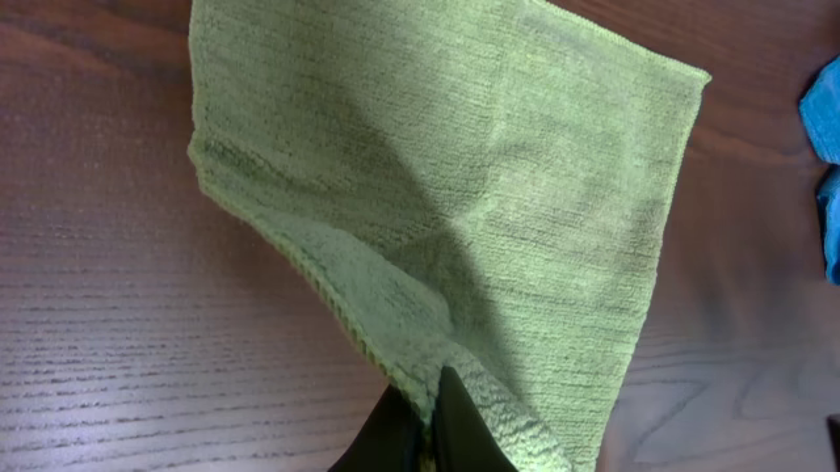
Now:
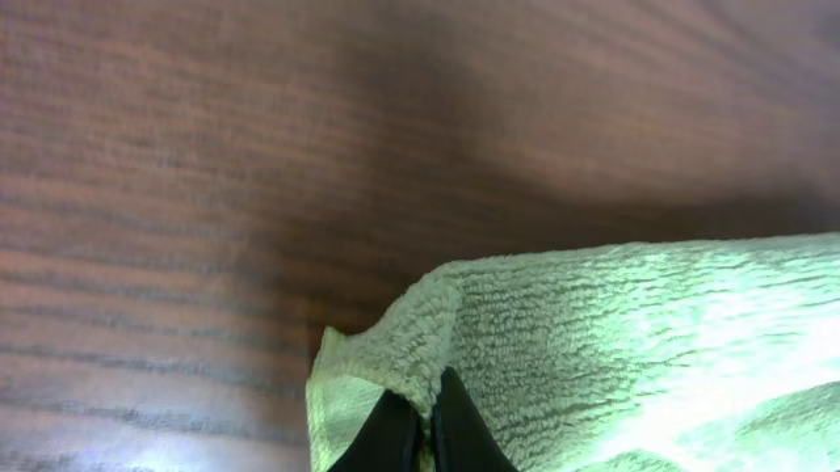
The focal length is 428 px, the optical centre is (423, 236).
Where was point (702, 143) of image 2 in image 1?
out of view
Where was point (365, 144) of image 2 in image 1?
out of view
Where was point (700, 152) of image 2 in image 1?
out of view
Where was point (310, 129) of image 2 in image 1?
out of view
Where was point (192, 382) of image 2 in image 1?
out of view
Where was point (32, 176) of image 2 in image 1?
out of view
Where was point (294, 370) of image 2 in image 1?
out of view
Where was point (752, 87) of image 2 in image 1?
out of view
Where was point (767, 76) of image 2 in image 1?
out of view
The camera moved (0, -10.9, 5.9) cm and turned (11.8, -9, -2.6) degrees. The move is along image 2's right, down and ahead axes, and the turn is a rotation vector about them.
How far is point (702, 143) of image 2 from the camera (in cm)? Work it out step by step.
Match in image 1: out of view, so can't triangulate
Depth by eye ≈ 21.2 cm
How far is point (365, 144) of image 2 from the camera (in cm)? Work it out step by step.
Match in image 1: out of view, so can't triangulate
Depth by eye ≈ 15.9 cm
